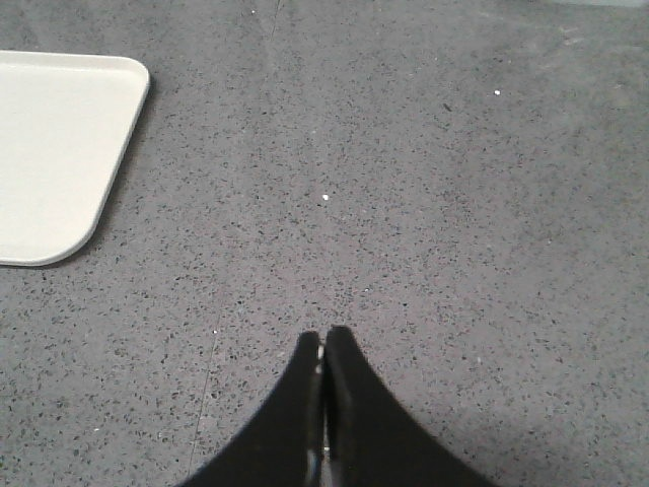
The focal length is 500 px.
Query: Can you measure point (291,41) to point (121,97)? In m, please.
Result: approx 0.174 m
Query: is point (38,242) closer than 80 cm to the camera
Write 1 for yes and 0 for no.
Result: 1
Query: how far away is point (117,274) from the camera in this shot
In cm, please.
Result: The camera is 33.5 cm from point (117,274).
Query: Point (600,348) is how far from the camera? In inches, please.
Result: The camera is 12.4 in from point (600,348).
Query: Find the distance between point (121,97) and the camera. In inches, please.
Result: It's about 17.2 in away.
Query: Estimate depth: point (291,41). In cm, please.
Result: Maybe 50.1 cm.
